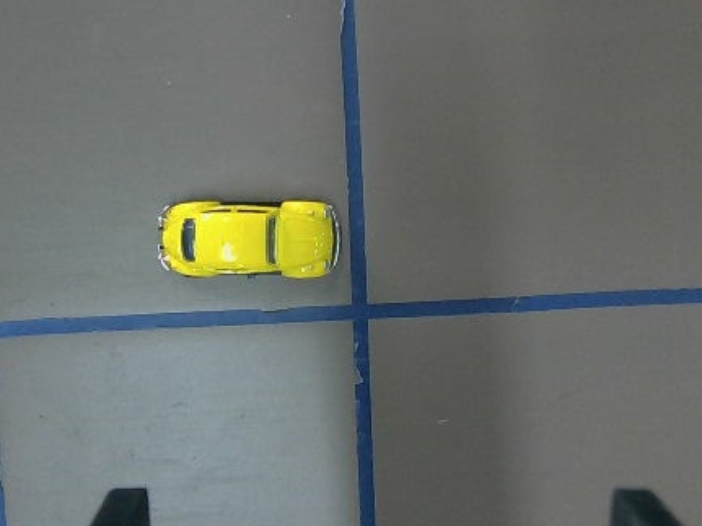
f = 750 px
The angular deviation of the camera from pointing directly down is 6 degrees.
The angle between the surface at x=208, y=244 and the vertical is 85 degrees.
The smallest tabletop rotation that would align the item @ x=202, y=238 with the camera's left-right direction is 0 degrees.
